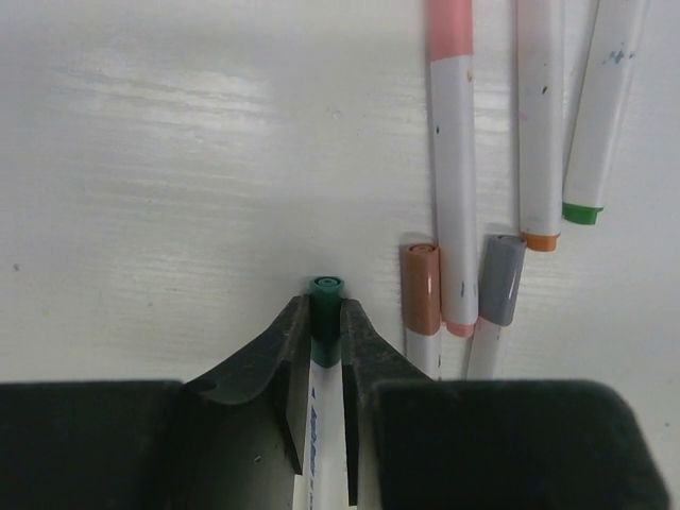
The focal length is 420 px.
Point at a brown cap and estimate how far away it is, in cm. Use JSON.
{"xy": [419, 296], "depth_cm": 14.3}
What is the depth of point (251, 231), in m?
0.139
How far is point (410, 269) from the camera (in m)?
0.141
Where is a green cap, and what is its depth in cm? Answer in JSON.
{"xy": [581, 215], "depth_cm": 13.7}
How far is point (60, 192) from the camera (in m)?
0.132
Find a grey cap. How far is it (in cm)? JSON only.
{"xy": [502, 271], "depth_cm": 14.3}
